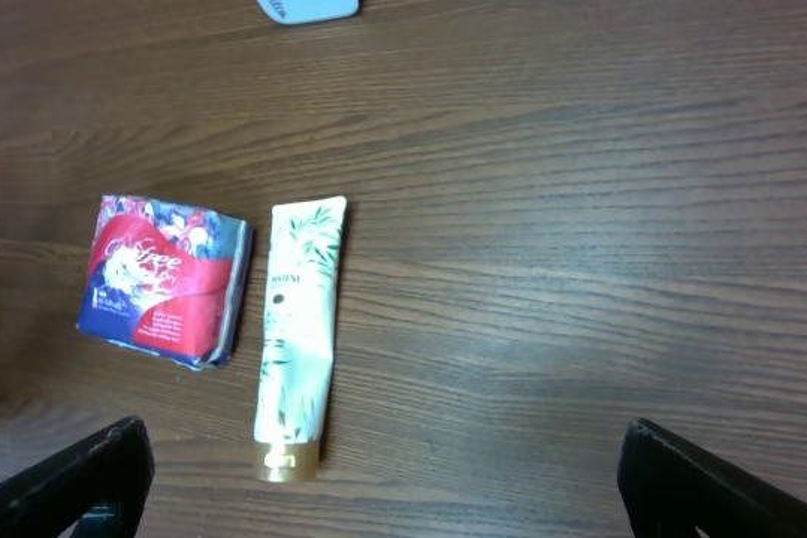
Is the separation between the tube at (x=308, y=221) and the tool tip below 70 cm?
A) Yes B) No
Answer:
A
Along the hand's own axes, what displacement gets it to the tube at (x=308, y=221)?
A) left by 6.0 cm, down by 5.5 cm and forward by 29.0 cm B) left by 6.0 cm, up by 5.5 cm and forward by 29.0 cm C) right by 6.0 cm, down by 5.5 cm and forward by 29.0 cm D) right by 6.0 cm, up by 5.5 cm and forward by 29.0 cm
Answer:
A
